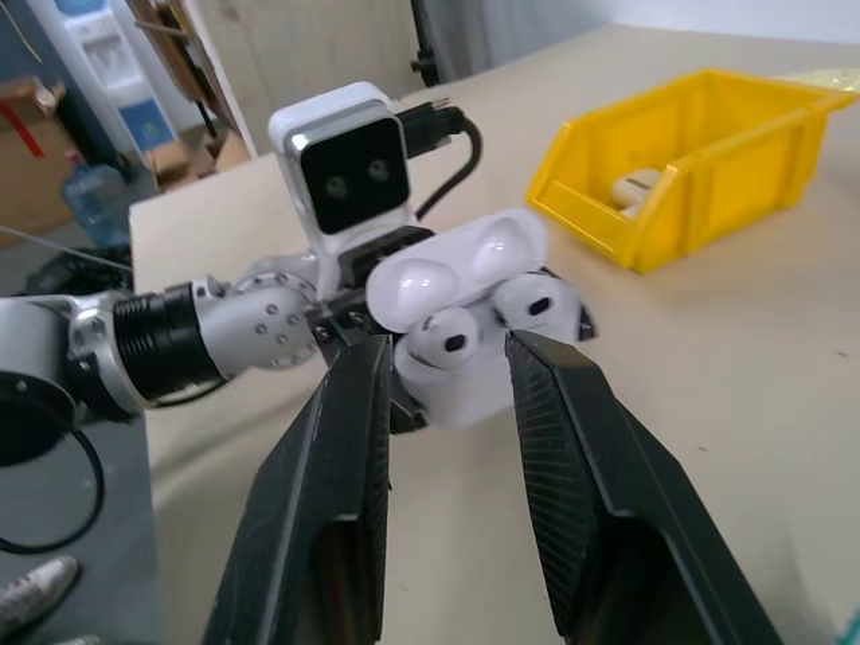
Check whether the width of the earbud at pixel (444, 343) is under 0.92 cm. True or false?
False
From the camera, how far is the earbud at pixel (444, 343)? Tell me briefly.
Seen from the camera, the earbud at pixel (444, 343) lies at a depth of 15 cm.
